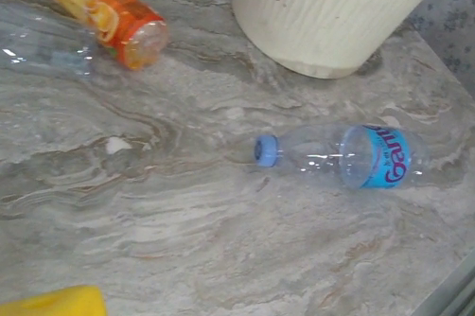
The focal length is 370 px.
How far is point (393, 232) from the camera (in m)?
0.434
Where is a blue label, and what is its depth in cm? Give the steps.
Position in the image: (390, 165)
Edges: (385, 188), (388, 128)
Size in pixels = √((388 − 385)² + (188 − 128)²) = 60 px
Physical size ≈ 6.7 cm
Distance from the camera = focal length × physical size / size in pixels = 370 × 6.7 / 60 = 41.3 cm
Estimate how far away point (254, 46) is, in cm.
49.2
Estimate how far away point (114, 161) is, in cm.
34.1
